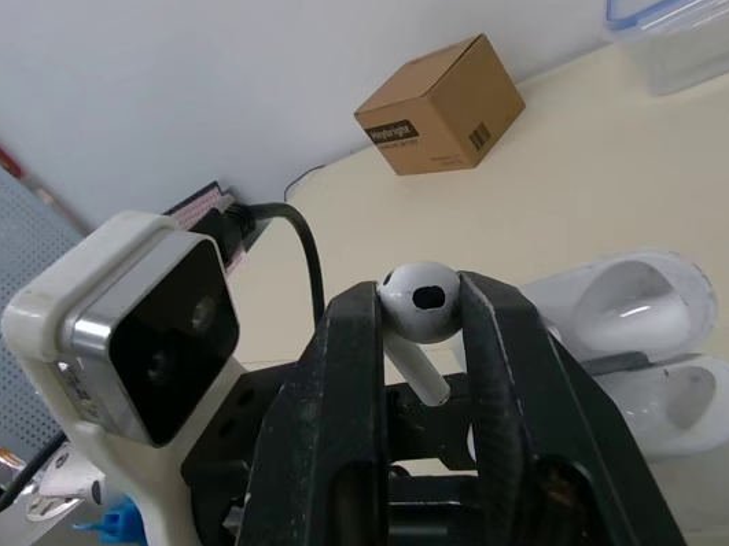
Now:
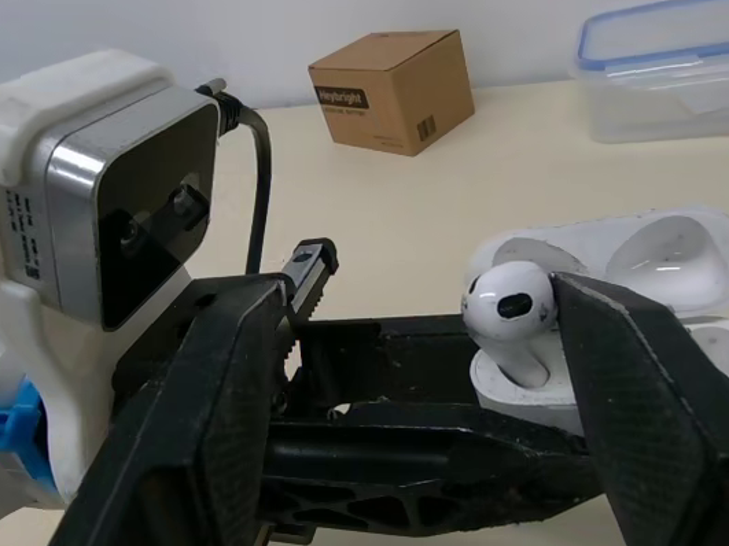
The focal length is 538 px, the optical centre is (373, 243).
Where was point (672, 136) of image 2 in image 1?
out of view
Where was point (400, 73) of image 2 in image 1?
[437, 93]
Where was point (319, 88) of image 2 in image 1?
[369, 130]
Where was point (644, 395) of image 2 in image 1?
on the gripper
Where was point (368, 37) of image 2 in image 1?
[402, 68]
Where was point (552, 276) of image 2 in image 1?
moved
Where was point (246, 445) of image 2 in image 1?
on the gripper
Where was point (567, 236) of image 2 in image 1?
moved
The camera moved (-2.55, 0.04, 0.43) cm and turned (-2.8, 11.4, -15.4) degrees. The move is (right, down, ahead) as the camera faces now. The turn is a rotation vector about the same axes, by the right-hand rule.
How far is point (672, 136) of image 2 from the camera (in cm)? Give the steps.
Same point in image 1: out of view, so can't triangulate
Depth by eye ≈ 42.2 cm
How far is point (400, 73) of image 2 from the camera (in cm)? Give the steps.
Same point in image 1: (437, 93)
Lens distortion: small
With the camera's turn undone = (437, 93) rotated by (2.8, -11.4, 15.4) degrees = (372, 75)
Disparity in x = 372 − 400 = -28 px
Pixels from centre = 372 − 373 = -1 px
Depth = (focal length × move right − pixels from centre × move ahead) / disparity = (538 × (-2.55) − (-1) × 0.43) / (-28) = (-1371.9 − (-0.43)) / (-28) = -1371.47 / (-28) = 49.0 cm
